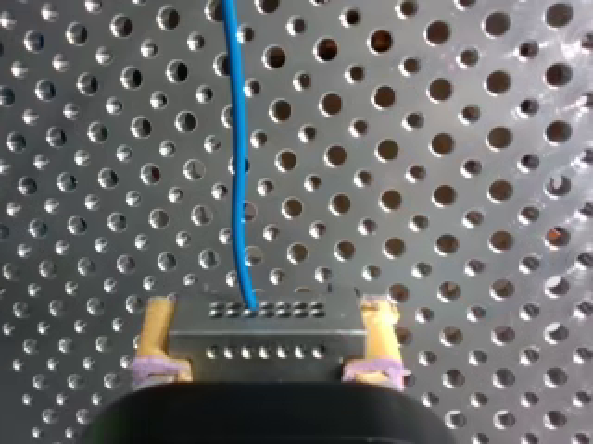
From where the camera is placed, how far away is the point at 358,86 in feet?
0.709

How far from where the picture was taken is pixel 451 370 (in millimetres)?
245

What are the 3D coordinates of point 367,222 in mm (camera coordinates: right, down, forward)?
(29, 0, 233)

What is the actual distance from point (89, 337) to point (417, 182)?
169 mm

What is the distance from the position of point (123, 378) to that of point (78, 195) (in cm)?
9.3

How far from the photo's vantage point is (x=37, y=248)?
0.255 meters

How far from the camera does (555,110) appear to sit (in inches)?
8.23

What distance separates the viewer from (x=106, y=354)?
0.265 m

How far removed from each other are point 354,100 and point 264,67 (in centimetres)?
3.8

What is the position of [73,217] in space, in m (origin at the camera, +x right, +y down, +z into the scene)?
(-0.102, -0.002, 0.249)

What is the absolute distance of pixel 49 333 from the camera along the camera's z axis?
0.876ft

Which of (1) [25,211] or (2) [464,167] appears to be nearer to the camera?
(2) [464,167]

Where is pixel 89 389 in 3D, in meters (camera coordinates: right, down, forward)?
(-0.103, 0.084, 0.272)

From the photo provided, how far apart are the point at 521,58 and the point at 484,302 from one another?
0.094 metres

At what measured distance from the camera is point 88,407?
27.5 cm

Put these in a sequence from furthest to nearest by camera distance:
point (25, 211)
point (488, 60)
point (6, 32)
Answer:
1. point (25, 211)
2. point (6, 32)
3. point (488, 60)

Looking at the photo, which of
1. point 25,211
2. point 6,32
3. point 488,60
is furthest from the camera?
point 25,211

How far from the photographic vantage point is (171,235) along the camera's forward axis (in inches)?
9.58

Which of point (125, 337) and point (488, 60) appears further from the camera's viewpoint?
point (125, 337)

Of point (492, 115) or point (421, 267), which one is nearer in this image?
point (492, 115)

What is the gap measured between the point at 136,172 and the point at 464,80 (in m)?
0.137

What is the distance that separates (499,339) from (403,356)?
4.0 cm

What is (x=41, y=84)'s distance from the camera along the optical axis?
236 millimetres
